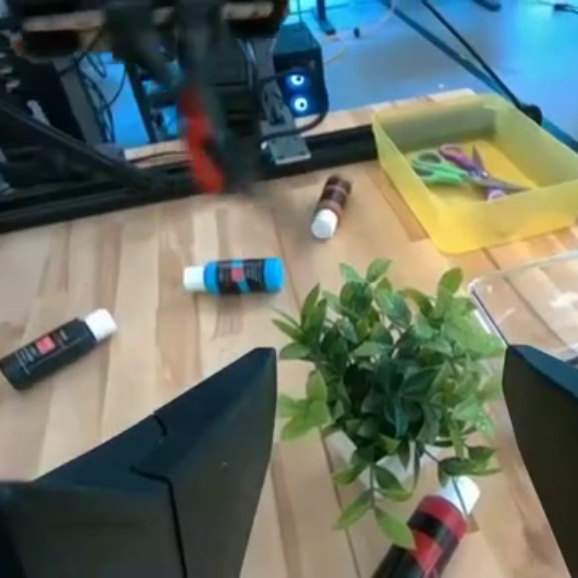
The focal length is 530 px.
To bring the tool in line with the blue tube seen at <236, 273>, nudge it left.
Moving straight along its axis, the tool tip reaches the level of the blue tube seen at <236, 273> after forty centimetres.
